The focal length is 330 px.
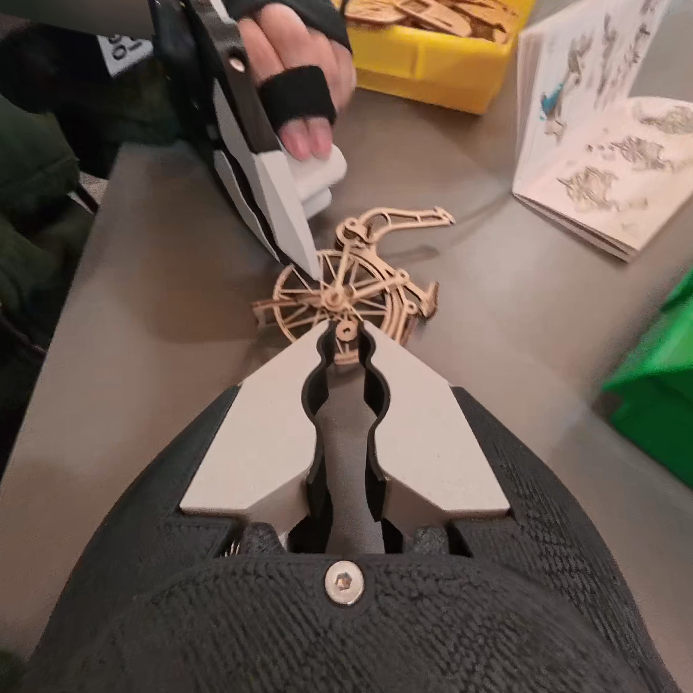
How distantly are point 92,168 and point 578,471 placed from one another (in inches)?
16.72

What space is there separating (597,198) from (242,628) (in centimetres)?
29.7

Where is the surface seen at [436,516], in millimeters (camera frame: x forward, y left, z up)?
(63, -17, -33)

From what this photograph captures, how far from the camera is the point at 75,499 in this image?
0.16 m

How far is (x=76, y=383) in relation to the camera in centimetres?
18.8

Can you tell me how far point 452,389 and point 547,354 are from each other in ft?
0.41

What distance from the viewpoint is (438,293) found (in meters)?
0.21

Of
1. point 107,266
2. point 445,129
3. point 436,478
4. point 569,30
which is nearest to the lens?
point 436,478

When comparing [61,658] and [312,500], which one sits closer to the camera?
[61,658]

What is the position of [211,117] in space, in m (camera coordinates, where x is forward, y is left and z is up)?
(0.189, 0.075, 0.128)

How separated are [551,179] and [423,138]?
104 mm

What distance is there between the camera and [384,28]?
24.9 cm

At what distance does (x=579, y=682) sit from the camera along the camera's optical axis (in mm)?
40

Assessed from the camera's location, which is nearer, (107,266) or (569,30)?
(569,30)

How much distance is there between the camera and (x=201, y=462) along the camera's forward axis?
0.241 feet

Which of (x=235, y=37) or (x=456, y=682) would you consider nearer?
(x=456, y=682)

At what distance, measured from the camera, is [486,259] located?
21.9 centimetres

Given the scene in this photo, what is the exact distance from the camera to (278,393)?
0.09 metres

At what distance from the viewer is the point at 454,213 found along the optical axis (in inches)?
9.36

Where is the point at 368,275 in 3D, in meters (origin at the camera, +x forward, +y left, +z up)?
(0.207, -0.014, 0.044)

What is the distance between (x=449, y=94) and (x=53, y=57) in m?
0.26

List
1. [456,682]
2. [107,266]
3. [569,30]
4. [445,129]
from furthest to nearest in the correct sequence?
[445,129], [107,266], [569,30], [456,682]

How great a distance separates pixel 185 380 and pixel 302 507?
143 millimetres
